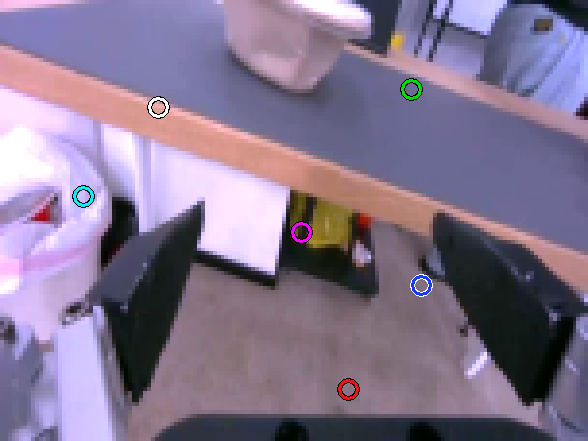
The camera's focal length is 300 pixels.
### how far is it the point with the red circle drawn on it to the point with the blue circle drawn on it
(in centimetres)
66.5

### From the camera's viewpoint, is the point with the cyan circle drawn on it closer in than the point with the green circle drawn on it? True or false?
false

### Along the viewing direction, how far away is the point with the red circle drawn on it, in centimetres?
101.0

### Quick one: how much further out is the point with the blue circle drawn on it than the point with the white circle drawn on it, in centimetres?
124.5

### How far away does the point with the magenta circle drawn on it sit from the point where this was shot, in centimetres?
127.7

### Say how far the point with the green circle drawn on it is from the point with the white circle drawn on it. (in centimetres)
37.1

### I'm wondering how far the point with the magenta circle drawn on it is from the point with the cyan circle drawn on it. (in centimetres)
76.6

